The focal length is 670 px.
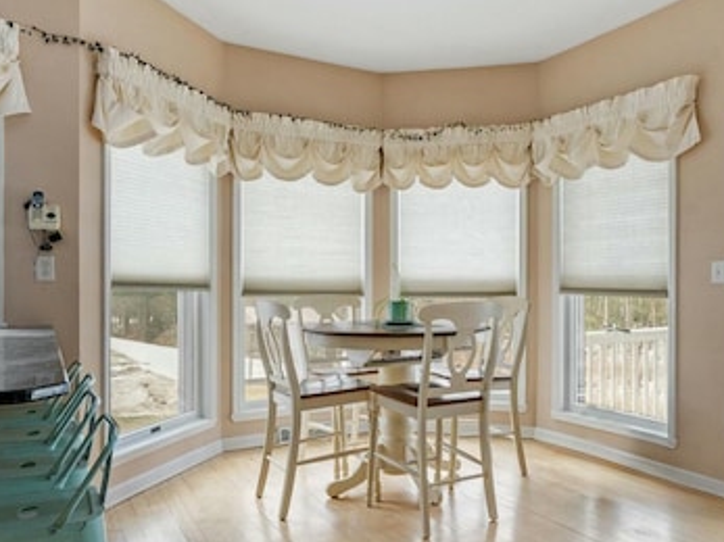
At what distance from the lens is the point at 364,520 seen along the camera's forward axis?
3045 mm

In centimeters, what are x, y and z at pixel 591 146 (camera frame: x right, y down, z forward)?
(138, -74, 389)

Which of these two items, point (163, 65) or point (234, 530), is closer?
point (234, 530)

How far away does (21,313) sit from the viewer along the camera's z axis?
3.18 m

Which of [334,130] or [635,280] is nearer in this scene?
[635,280]

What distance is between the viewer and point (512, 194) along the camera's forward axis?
4576mm

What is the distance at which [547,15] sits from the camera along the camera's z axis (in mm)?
3773

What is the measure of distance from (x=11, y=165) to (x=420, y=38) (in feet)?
7.72

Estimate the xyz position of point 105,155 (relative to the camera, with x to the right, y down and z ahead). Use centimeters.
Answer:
(-122, -55, 349)

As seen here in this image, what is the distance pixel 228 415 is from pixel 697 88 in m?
3.36

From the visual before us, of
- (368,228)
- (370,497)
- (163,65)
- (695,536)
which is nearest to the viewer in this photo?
(695,536)

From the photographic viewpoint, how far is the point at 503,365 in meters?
4.28

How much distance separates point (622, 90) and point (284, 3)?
1.97 meters

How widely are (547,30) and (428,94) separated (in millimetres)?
1003

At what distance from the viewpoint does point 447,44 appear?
4283 mm

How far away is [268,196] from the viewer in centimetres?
451

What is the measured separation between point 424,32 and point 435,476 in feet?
8.56

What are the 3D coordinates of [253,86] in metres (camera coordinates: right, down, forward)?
(-0.66, -1.17, 4.48)

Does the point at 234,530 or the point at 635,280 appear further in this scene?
the point at 635,280

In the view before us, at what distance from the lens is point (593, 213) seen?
4.08m

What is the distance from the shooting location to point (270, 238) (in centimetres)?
450

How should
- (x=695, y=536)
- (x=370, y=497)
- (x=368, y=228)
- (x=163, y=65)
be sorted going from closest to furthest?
(x=695, y=536) < (x=370, y=497) < (x=163, y=65) < (x=368, y=228)

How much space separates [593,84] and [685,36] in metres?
0.67
